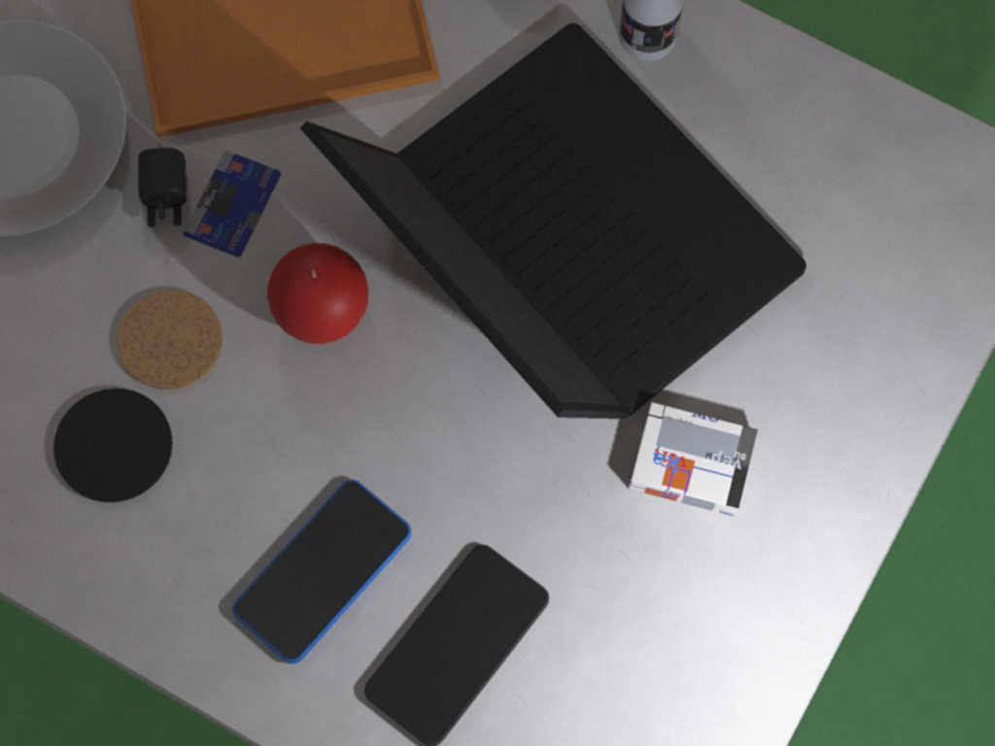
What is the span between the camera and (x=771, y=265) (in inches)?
65.34

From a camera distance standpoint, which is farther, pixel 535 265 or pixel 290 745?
pixel 535 265

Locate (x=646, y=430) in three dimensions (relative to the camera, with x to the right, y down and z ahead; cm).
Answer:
(12.0, 4.6, 159.7)

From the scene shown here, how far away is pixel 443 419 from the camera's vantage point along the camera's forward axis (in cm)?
162.8

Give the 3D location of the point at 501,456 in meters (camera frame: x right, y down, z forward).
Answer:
(0.004, 0.068, 1.618)

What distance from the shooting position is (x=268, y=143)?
1.707 m

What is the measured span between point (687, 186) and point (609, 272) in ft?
0.339

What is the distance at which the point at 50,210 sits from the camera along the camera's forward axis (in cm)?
166.9

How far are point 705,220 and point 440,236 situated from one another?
24.5 cm

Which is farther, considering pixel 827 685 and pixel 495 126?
pixel 827 685

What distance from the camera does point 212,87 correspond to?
5.644ft

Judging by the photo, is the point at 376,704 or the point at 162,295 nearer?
the point at 376,704

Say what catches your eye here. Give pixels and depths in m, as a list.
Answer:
- charger [162, 182]: 1.652 m
- phone [457, 645]: 1.560 m

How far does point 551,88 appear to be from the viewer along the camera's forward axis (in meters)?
1.711

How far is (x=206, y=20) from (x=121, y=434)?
0.382 m

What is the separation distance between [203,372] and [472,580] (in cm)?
28.3

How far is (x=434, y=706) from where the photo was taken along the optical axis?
5.069 ft

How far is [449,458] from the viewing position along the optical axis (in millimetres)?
1617
